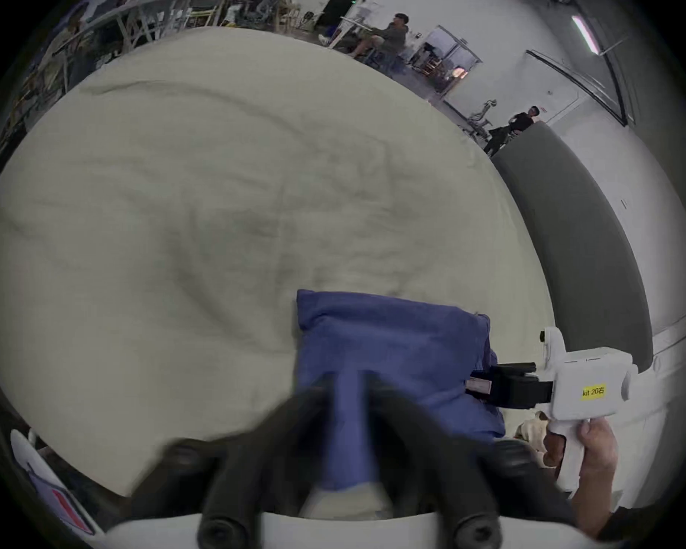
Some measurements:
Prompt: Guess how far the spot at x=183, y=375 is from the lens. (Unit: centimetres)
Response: approximately 12.2 centimetres

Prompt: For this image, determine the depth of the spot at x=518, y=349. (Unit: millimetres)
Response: approximately 359 millimetres

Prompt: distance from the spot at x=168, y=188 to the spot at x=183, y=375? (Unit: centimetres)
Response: approximately 18.4 centimetres

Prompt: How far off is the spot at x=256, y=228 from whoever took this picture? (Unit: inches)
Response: approximately 7.7 inches

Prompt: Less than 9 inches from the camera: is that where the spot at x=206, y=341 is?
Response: yes

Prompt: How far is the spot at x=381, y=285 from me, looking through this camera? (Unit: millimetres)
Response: approximately 238 millimetres

